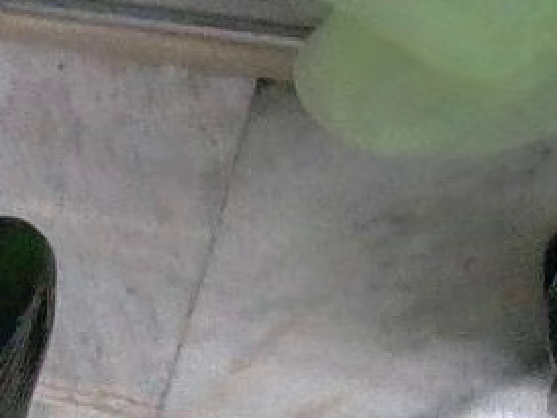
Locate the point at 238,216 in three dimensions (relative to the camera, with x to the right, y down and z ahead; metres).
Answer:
(-0.034, 0.007, 0.667)

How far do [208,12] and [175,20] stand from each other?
3.0 cm

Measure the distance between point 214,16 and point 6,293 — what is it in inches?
22.62

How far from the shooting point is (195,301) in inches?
26.39

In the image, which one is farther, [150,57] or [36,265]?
[150,57]

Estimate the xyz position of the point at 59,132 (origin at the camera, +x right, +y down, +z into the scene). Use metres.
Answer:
(-0.190, -0.066, 0.686)

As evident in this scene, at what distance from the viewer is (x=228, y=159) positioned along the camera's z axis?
66.3 centimetres

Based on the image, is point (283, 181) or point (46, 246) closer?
point (46, 246)

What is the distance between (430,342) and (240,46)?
10.95 inches

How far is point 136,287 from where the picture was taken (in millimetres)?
682

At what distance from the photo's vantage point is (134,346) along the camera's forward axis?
0.68 metres

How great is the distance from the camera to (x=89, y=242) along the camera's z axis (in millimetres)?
688

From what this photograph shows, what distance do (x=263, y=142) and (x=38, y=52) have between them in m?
0.21

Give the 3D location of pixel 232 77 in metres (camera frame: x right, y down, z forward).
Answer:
(-0.039, -0.109, 0.664)

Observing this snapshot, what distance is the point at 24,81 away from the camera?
0.68 meters

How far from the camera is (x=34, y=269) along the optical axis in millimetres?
90

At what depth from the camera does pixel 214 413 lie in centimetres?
67.2

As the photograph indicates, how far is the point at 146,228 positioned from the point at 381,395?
23.9 centimetres

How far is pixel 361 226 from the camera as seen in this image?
2.108ft

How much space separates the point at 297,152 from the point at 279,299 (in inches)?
4.79

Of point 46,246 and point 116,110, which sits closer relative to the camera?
point 46,246
